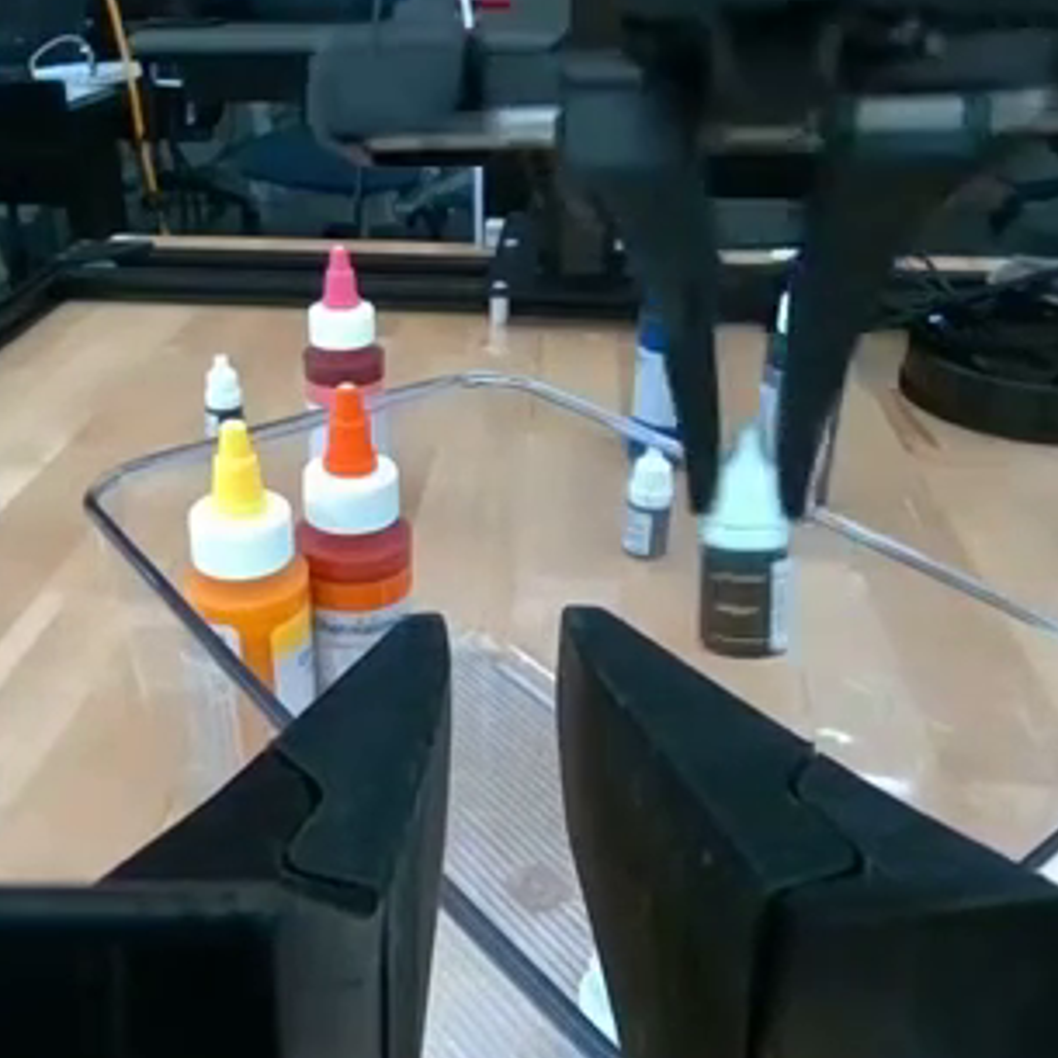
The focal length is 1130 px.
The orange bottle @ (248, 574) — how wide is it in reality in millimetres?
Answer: Approximately 31 mm
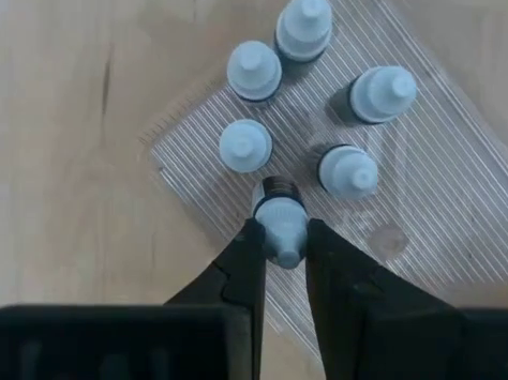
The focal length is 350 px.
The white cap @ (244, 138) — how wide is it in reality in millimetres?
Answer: Approximately 17 mm
